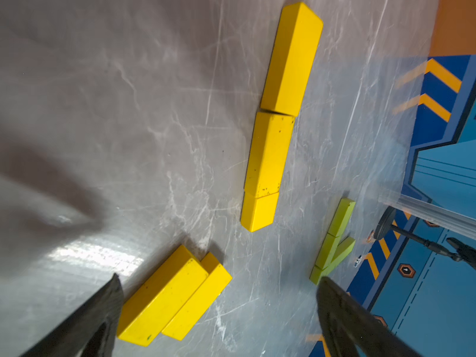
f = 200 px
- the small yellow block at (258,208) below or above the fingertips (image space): Above
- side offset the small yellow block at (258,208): Right 3.0 centimeters
